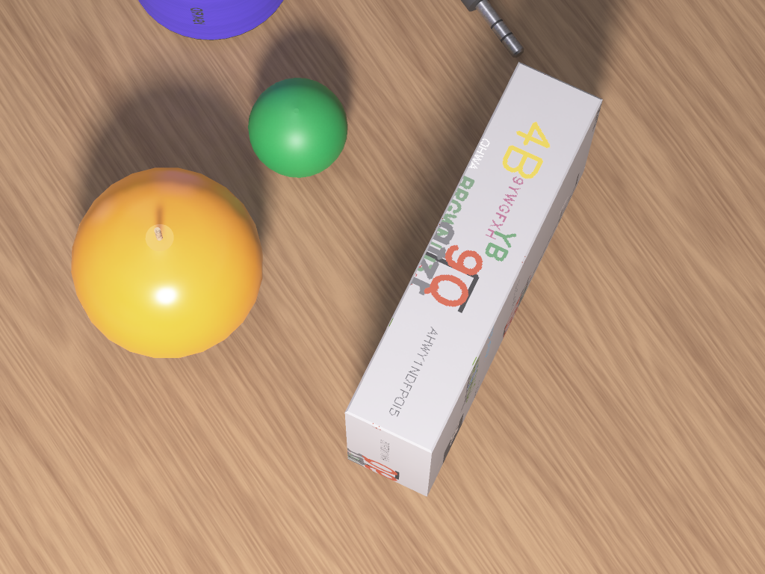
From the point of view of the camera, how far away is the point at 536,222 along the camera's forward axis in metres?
0.917

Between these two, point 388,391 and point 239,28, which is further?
point 239,28

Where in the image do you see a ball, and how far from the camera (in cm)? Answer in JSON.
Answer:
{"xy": [297, 127], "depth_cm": 98.1}

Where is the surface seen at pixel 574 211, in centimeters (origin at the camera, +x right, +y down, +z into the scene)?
(8.4, -3.3, 101.5)

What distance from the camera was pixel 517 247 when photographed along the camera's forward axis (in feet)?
2.999

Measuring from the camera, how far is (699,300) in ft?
3.295

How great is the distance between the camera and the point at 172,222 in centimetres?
93.8

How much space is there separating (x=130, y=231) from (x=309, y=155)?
9.2 cm

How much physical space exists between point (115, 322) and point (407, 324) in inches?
4.91

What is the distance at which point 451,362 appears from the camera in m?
0.902

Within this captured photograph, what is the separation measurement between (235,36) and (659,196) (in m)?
0.199

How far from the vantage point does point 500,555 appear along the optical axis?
0.975 meters

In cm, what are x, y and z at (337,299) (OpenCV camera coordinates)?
(-1.9, 0.5, 100.4)

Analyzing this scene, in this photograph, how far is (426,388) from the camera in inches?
35.39

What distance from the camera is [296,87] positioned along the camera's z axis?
3.244 feet

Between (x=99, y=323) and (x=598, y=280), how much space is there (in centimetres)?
21.6

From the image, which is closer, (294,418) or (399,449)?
(399,449)
